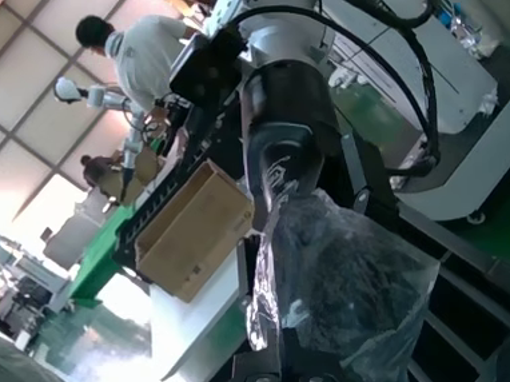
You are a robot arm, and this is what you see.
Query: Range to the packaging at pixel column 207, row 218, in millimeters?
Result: about 1313 mm
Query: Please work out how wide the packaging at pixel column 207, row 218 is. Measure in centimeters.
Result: about 31.6 cm
